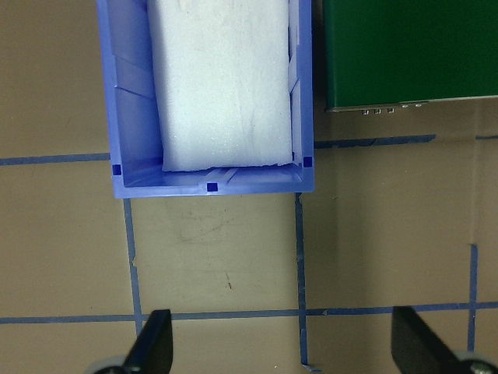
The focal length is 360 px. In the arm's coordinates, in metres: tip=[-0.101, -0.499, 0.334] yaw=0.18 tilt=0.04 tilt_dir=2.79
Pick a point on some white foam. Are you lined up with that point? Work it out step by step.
White foam: pixel (220, 51)
Where the gripper would land: (270, 206)
Gap right in the image ≈ -0.058 m
Gap up in the image ≈ 0.199 m
Image right, in the arm's axes = (cos(yaw), sin(yaw)) = (cos(0.18), sin(0.18)) = (0.984, 0.179)
Image up, in the arm's axes = (-sin(yaw), cos(yaw)) = (-0.179, 0.984)
Move = gap right * image right + gap up * image up = -0.058 * (0.984, 0.179) + 0.199 * (-0.179, 0.984) = (-0.093, 0.185) m
Target = tip + move = (-0.101, -0.499) + (-0.093, 0.185) = (-0.194, -0.314) m
Length of the move = sqrt((-0.093)^2 + 0.185^2) = 0.207 m
Lined up (within 0.02 m)? 0.207 >= 0.02, so no
